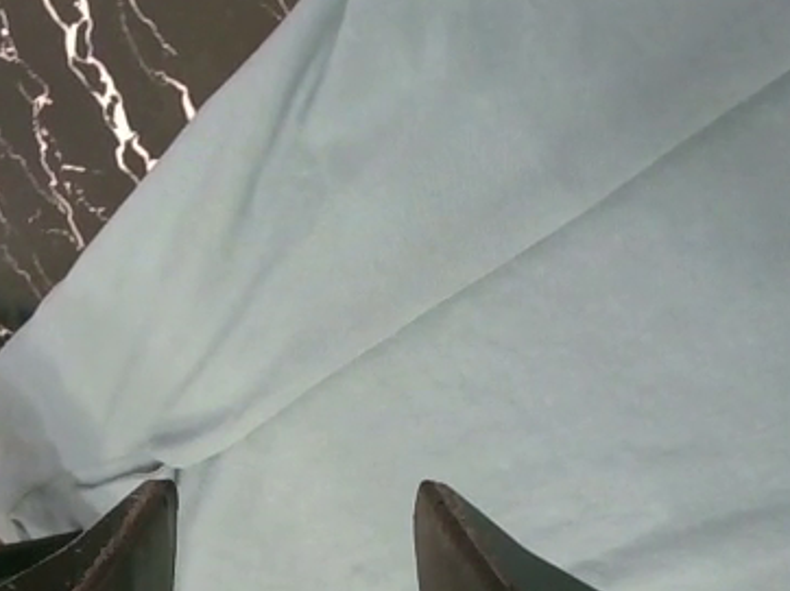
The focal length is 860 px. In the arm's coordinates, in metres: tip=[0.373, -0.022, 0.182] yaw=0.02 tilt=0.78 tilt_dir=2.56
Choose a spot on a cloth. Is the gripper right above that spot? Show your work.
Cloth: pixel (583, 219)
Going straight down, the gripper lands at: (641, 256)
Error right in the image ≈ -0.020 m
Error up in the image ≈ 0.008 m
Image right, in the arm's axes = (cos(yaw), sin(yaw)) = (cos(0.02), sin(0.02)) = (1.000, 0.020)
Image up, in the arm's axes = (-sin(yaw), cos(yaw)) = (-0.020, 1.000)
Move = error right × image right + error up × image up = -0.020 × (1.000, 0.020) + 0.008 × (-0.020, 1.000) = (-0.020, 0.008) m
Goal = tip + move = (0.373, -0.022) + (-0.020, 0.008) = (0.353, -0.014) m
Distance to move = √((-0.020)² + 0.008²) = 0.022 m
Lined up (within 0.02 m)? 0.022 ≥ 0.02, so no
